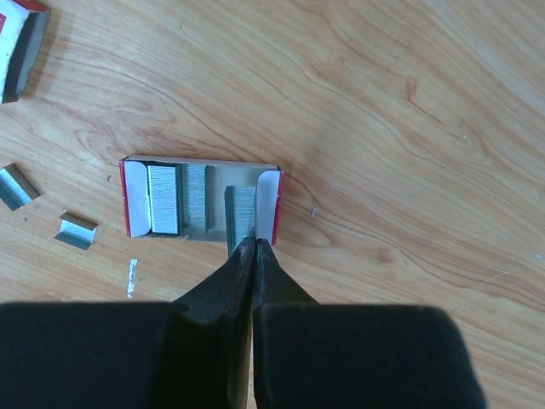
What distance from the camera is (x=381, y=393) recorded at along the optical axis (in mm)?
29

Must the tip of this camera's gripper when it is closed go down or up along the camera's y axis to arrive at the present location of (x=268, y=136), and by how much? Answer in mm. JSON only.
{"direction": "up", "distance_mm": 49}

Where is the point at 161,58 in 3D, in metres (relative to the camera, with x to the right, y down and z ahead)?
(-0.045, -0.059, 0.135)

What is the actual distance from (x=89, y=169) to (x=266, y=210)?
0.279 feet

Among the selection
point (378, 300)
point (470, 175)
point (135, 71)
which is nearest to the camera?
point (135, 71)

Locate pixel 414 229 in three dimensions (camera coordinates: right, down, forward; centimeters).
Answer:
(7.3, 1.4, 16.8)

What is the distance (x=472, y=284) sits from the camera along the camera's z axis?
18.3 cm

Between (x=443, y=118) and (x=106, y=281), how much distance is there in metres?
0.187

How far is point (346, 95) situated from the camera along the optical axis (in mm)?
142

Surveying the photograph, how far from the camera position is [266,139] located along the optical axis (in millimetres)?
149

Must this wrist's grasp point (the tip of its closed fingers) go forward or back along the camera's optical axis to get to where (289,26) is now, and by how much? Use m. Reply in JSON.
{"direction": "back", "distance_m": 0.018}

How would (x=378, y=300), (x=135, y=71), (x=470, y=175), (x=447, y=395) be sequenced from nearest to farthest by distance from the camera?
(x=447, y=395) < (x=135, y=71) < (x=470, y=175) < (x=378, y=300)

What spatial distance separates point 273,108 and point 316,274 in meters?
0.090

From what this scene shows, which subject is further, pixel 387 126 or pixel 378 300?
pixel 378 300

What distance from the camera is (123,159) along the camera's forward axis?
14.4 cm

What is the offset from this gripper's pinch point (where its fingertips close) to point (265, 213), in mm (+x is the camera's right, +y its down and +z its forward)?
(4, -14, 3)

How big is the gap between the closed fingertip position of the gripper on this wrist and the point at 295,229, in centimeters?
2.7

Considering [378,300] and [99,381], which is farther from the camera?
[378,300]

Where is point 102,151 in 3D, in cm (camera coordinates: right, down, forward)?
(-7.6, -2.3, 15.0)

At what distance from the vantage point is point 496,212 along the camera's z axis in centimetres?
16.5

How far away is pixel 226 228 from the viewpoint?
15.6 centimetres

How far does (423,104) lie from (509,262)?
10.4 cm

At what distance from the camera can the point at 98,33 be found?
131 mm

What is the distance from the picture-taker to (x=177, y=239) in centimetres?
16.9

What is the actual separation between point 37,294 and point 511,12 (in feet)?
0.860

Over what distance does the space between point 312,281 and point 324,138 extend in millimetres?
78

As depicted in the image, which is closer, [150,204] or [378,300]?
[150,204]
